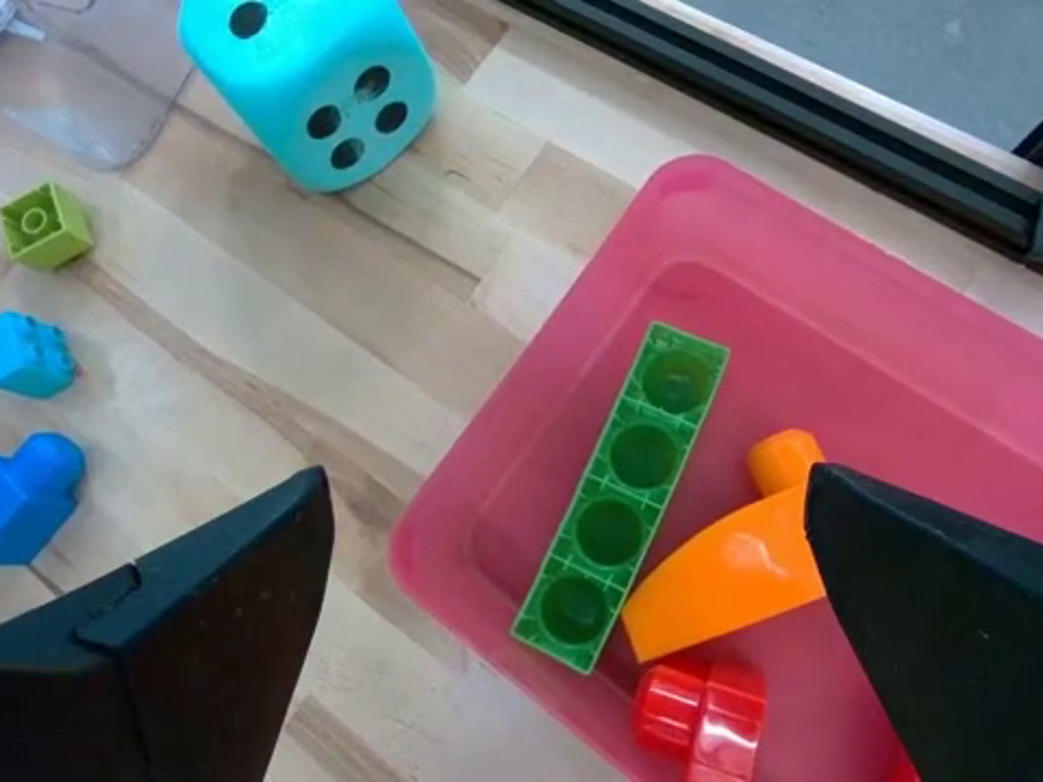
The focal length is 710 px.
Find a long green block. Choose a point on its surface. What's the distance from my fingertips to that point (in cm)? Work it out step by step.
Where the fingertips would meet: pixel (588, 508), depth ≈ 10.9 cm
Long green block: pixel (620, 500), depth ≈ 25.6 cm
Ahead = object depth − fingertip depth = 25.6 − 10.9 = 14.7 cm
Right of the fingertips ≈ 2.6 cm
Down from the fingertips ≈ 2.2 cm
Total distance = √(ahead² + right² + down²) = √(14.7² + 2.6² + 2.2²) = 15.1 cm
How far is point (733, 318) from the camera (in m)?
0.30
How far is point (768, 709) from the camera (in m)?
0.27
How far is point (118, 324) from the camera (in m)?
0.35
